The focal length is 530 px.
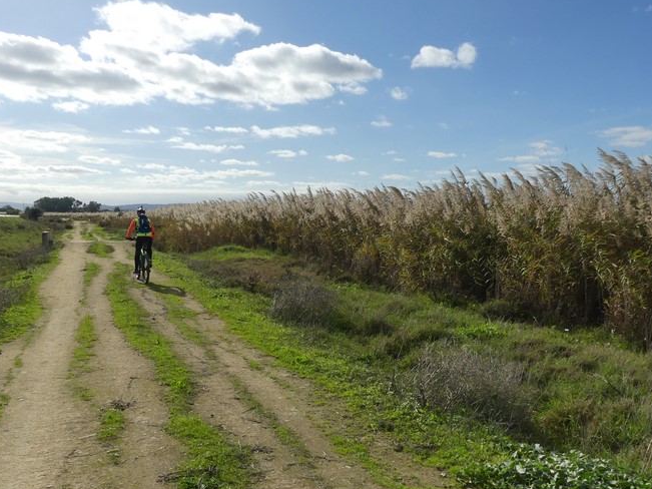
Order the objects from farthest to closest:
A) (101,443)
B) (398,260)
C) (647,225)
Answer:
(398,260)
(647,225)
(101,443)

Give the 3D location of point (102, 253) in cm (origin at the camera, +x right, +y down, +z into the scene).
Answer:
(-1032, 40, 2402)

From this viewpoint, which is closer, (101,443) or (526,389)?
(101,443)

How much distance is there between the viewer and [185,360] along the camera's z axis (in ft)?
25.1

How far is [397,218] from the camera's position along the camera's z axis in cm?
1418

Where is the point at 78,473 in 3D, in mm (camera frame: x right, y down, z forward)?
(-2044, 1891, 4303)

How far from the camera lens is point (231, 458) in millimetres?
4615

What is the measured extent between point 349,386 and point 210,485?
292 cm

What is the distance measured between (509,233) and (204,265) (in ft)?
37.3

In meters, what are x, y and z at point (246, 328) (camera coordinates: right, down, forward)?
(-1.49, 1.56, 9.88)

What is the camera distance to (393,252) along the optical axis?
14.0 metres

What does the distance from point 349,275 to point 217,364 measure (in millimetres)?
8368

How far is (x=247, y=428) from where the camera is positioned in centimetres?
534

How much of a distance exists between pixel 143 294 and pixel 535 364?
941 centimetres

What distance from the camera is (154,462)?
451 centimetres

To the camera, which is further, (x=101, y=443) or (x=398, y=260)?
(x=398, y=260)

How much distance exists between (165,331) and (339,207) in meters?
9.30

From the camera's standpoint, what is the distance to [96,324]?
994 centimetres

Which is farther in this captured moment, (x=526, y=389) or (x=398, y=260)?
(x=398, y=260)

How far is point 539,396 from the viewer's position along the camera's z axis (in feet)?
22.4

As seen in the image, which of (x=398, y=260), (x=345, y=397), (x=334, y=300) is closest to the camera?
(x=345, y=397)

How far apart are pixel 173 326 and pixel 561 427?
6690mm

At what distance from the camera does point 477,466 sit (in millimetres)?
4571
